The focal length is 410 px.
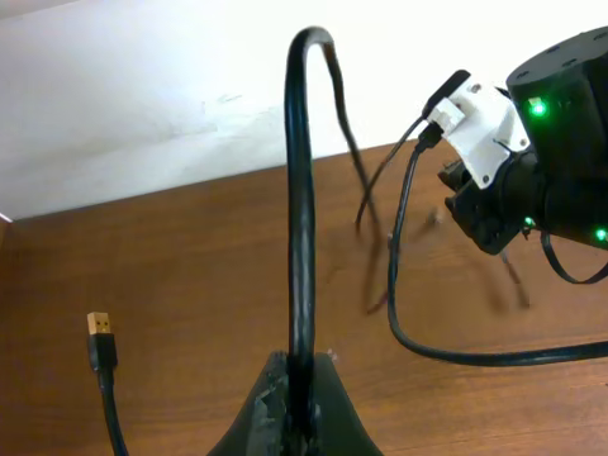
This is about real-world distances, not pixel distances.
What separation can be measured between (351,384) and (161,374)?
280 millimetres

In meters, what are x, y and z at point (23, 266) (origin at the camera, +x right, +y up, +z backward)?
(-0.520, -0.072, -0.760)

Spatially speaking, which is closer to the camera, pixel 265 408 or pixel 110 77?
pixel 265 408

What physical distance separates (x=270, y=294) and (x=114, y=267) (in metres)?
0.29

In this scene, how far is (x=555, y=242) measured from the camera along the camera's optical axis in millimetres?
600

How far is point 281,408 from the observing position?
67 millimetres

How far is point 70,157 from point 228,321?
391mm

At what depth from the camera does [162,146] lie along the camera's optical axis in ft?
2.29

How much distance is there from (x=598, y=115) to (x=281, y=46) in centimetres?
45.0

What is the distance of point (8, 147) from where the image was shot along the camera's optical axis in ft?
2.19

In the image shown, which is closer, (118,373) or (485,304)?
(485,304)

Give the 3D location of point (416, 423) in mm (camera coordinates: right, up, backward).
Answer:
(142, -247, -516)

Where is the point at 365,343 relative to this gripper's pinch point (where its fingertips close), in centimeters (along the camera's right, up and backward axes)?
(8.7, -12.9, -48.2)

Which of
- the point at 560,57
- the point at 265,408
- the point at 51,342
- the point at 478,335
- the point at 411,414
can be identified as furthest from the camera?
the point at 51,342

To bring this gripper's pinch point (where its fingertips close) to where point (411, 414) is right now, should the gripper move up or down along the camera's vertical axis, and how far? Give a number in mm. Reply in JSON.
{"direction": "down", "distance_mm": 205}

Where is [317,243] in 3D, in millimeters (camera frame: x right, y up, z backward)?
(22, -26, -672)

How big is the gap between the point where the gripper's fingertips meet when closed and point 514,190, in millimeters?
252

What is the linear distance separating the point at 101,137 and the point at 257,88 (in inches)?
10.69

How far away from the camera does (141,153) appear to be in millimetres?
708

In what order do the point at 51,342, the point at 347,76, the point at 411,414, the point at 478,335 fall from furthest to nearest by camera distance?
1. the point at 51,342
2. the point at 347,76
3. the point at 478,335
4. the point at 411,414

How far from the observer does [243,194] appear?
75.1 centimetres

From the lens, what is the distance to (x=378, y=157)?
2.423ft

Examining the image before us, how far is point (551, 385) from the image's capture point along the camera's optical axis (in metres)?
0.51

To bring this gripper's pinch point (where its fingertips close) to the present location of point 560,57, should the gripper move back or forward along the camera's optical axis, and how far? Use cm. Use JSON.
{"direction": "forward", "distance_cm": 11.6}

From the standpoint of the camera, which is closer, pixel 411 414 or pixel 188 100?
pixel 411 414

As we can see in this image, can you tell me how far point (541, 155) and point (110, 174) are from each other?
2.313 feet

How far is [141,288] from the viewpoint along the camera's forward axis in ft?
2.26
